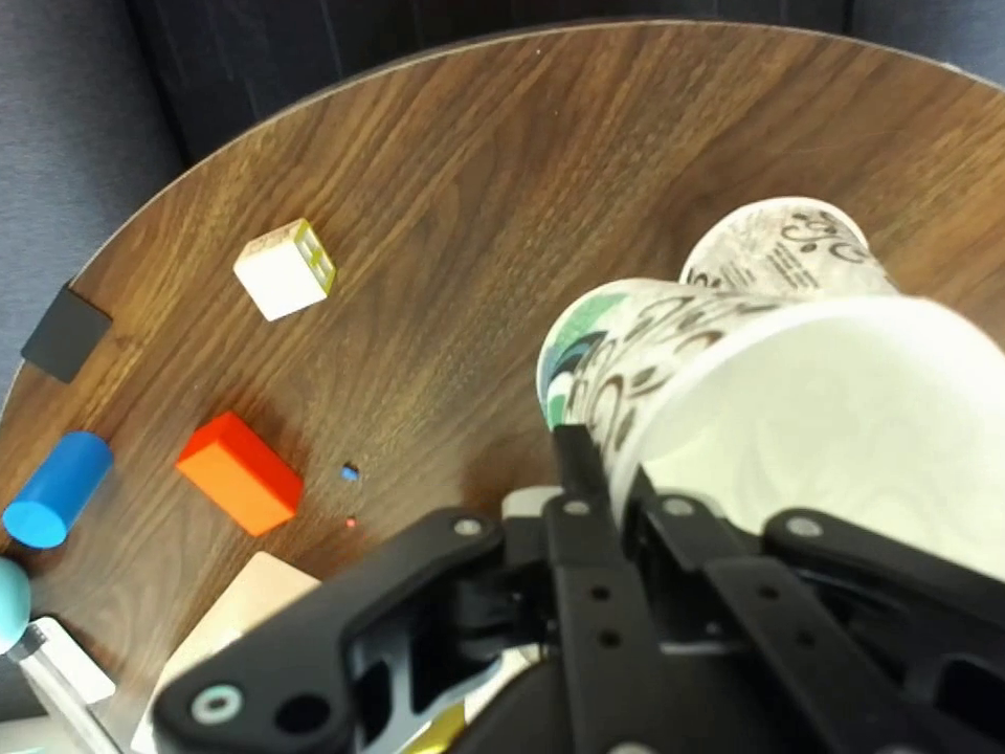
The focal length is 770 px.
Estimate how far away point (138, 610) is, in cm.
48.9
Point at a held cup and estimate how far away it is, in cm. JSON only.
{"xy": [866, 439], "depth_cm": 18.7}
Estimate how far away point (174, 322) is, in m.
0.38
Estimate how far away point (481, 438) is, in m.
0.41
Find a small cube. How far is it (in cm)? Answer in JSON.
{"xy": [288, 270], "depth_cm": 33.2}
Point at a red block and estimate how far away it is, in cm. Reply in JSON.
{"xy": [239, 473], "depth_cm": 38.9}
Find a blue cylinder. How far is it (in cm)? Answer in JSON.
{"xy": [58, 488], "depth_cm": 38.0}
